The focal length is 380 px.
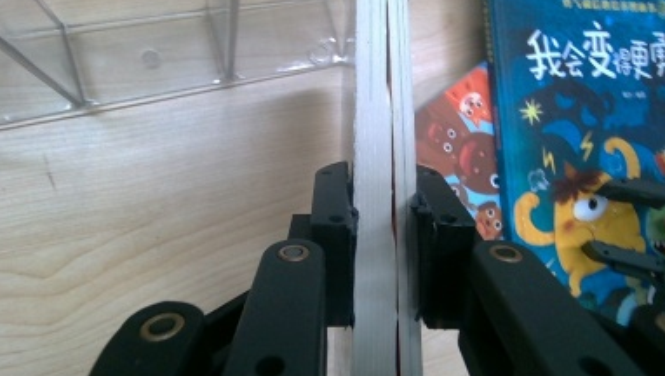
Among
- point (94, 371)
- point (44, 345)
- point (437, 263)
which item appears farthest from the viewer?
point (44, 345)

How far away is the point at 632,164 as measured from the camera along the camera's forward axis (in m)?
0.28

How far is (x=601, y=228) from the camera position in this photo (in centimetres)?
26.9

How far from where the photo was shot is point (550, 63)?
0.861 feet

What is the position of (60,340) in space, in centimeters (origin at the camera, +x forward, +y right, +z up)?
(20.2, -14.6, -8.2)

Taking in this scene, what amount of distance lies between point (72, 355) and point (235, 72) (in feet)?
0.60

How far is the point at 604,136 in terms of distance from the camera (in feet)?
0.90

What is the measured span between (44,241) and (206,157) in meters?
0.10

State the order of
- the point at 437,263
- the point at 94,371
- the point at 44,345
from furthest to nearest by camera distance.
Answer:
the point at 44,345 > the point at 437,263 > the point at 94,371

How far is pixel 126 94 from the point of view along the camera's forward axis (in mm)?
216

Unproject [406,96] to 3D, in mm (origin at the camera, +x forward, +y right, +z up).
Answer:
(103, 20, 25)

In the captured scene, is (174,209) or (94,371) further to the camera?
(174,209)

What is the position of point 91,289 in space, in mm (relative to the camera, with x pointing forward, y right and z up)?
(207, -132, -56)

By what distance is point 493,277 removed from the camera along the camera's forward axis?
67 mm

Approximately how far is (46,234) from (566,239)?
322 mm

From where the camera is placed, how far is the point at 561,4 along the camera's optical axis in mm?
267

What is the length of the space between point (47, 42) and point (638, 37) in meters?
0.40

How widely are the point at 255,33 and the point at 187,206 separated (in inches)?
4.49

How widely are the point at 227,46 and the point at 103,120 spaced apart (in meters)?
0.08

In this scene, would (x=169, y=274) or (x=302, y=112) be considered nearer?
(x=169, y=274)

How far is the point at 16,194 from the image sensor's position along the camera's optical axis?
20.0 cm

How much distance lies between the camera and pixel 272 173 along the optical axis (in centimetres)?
23.7
